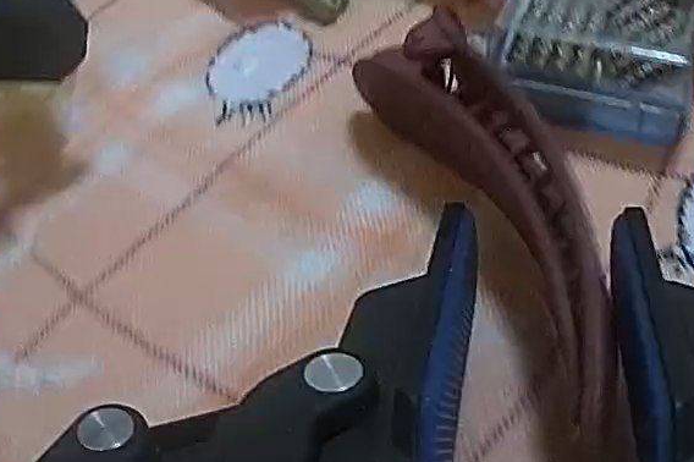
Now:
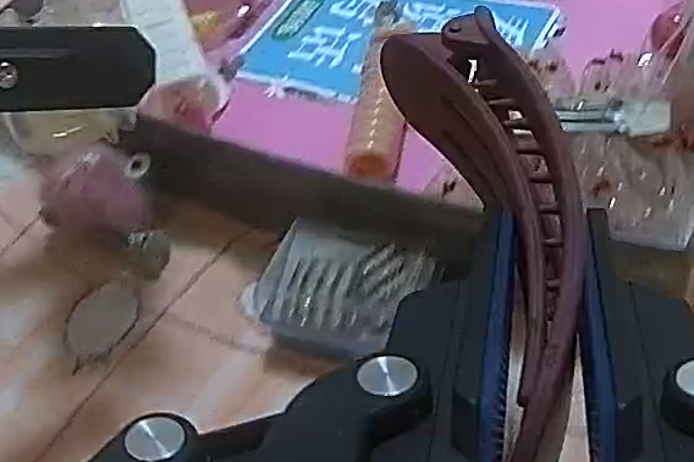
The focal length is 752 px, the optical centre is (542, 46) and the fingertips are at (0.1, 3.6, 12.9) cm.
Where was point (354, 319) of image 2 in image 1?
[610, 64]
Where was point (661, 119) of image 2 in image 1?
out of view
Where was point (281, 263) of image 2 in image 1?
[516, 0]
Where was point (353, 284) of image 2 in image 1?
[606, 29]
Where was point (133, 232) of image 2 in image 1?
out of view
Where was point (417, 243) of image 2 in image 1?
out of view
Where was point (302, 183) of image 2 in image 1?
out of view
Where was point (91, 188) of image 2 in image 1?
out of view
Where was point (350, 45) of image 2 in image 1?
out of view
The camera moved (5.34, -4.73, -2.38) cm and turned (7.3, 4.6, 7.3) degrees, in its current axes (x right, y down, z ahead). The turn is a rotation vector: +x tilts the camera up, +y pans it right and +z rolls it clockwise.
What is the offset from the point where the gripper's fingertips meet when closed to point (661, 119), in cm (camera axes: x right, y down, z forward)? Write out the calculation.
In image 1: out of view, so can't triangulate
Estimated depth ≈ 22.3 cm
Right of the camera = (x - centre x) · depth / focal length = (661 - 542) · 22.3 / 752 = 3.5 cm
Down from the camera = (y - centre y) · depth / focal length = (119 - 46) · 22.3 / 752 = 2.2 cm
From the fingertips = (right, down, depth) - fingertips = (3.5, 2.2, 22.3) - (0.1, 3.6, 12.9) = (3.4, -1.4, 9.4) cm
Between the fingers? no
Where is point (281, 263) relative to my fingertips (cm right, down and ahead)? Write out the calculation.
In image 1: (516, 0)
Lens distortion: too large to triangulate
Estimated depth ≈ 19.0 cm
Right of the camera ≈ -7.1 cm
Down from the camera ≈ 5.9 cm
From the fingertips = (right, down, depth) - fingertips = (-7.1, 5.9, 19.0) - (0.1, 3.6, 12.9) = (-7.2, 2.3, 6.1) cm
Between the fingers? no
